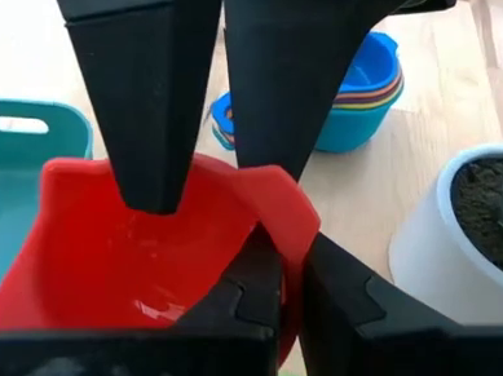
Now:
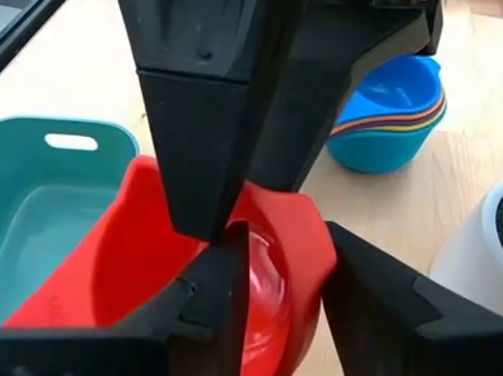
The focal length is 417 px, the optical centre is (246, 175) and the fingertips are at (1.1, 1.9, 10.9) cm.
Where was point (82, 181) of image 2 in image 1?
[33, 166]
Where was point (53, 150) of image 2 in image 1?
[0, 134]
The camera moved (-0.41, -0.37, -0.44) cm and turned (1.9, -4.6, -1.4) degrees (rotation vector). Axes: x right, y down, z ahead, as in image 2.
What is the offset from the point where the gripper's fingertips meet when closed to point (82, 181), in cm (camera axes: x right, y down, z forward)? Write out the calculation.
Match in image 1: (33, 166)
Lens distortion: small
With the camera's turn undone = (33, 166) rotated by (-1.9, 4.6, 1.4) degrees = (74, 175)
Shift in x = 74 - 82 = -8 px, too small to triangulate
Depth ≈ 29.2 cm
Right of the camera = (x - centre x) · depth / focal length = (82 - 246) · 29.2 / 417 = -11.5 cm
Down from the camera = (y - centre y) · depth / focal length = (181 - 175) · 29.2 / 417 = 0.4 cm
Offset = (right, down, depth) - fingertips = (-11.5, 0.4, 29.2) - (1.1, 1.9, 10.9) = (-12.6, -1.5, 18.3) cm
Between the fingers? no
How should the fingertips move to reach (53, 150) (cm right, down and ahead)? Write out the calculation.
Match in image 1: (0, 134)
Lens distortion: small
With the camera's turn undone = (0, 134) rotated by (-1.9, 4.6, 1.4) degrees = (45, 144)
Shift in x = 45 - 53 = -8 px, too small to triangulate
Depth ≈ 27.3 cm
Right of the camera = (x - centre x) · depth / focal length = (53 - 246) · 27.3 / 417 = -12.6 cm
Down from the camera = (y - centre y) · depth / focal length = (150 - 175) · 27.3 / 417 = -1.6 cm
Offset = (right, down, depth) - fingertips = (-12.6, -1.6, 27.3) - (1.1, 1.9, 10.9) = (-13.7, -3.5, 16.4) cm
Between the fingers? no
